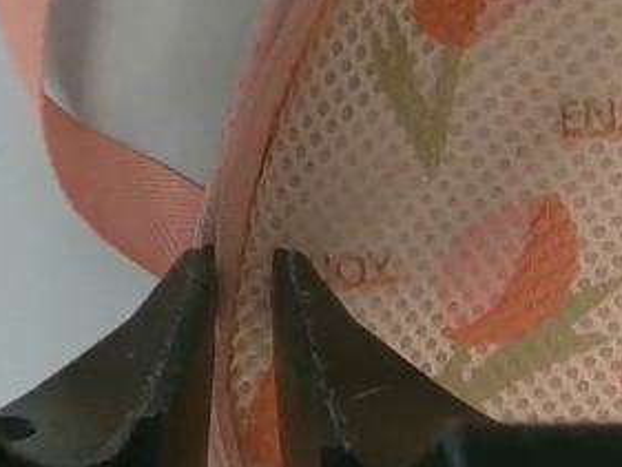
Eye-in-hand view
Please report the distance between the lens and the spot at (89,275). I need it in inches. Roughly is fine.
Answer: 7 in.
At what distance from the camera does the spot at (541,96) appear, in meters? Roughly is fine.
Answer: 0.14 m.
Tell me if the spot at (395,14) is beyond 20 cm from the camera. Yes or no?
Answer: No.
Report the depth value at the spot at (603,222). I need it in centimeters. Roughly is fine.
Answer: 15 cm.
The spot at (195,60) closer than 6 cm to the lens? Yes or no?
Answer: No.
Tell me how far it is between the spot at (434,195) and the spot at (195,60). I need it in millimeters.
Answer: 47 mm.
